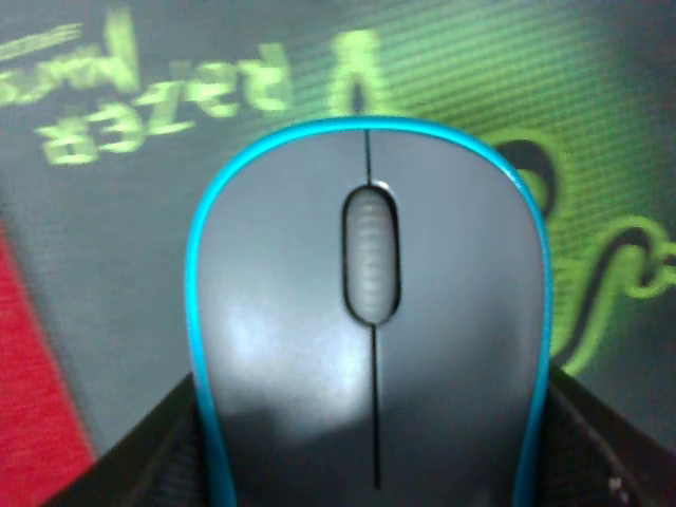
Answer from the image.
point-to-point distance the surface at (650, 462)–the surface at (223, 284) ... 6.7 cm
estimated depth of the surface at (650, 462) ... 9.2 cm
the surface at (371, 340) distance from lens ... 9.4 cm
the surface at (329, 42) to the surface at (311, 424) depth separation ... 9.5 cm
